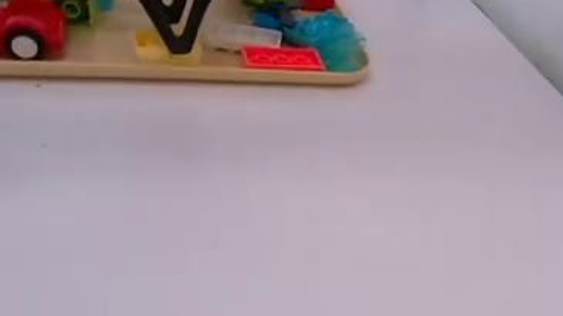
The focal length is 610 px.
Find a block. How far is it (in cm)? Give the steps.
Location: (258, 57)
Edges: (242, 57), (321, 60)
Size in the image = √((321 − 242)² + (60 − 57)²) = 79 px
Real size ≈ 6.6 cm
Distance from the camera = focal length × real size / size in the image = 610 × 6.6 / 79 = 51.0 cm
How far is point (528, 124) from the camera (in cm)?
53.4
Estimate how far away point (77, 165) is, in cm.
37.4
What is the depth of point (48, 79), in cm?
43.9
